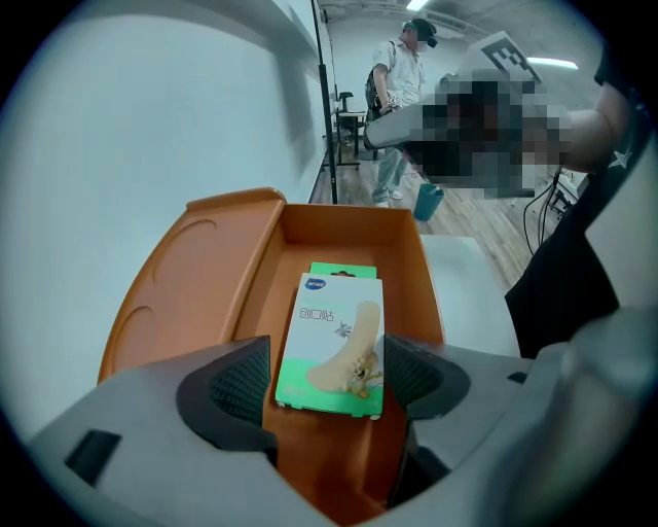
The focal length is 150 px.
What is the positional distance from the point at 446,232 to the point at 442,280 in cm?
147.7

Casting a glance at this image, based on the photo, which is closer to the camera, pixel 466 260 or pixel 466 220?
pixel 466 260

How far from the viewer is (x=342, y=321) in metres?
0.118

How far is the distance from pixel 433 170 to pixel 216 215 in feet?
0.925

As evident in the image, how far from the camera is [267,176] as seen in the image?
2.269 feet

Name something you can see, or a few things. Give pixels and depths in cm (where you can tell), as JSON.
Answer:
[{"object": "container", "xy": [411, 269]}, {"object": "person", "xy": [400, 73]}, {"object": "package", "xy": [334, 343], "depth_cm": 10.8}]

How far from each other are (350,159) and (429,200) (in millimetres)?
1874

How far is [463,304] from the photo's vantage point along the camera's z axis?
147mm

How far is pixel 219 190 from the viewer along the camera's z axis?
0.389m

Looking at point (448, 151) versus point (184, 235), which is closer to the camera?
point (448, 151)

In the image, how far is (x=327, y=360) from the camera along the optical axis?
10.0cm

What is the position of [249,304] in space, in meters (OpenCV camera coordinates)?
(-0.073, 0.038, 0.133)

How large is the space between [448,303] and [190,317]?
0.260 meters

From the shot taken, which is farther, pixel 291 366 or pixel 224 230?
pixel 224 230

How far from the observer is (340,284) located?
13.2 cm

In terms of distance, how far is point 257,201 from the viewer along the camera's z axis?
175 mm

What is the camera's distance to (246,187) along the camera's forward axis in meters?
0.527

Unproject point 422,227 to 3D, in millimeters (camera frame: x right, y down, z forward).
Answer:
(869, -328, 1288)
